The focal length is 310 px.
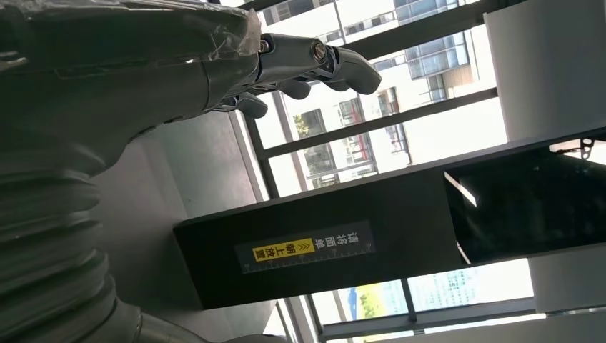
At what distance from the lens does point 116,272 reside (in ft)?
1.110
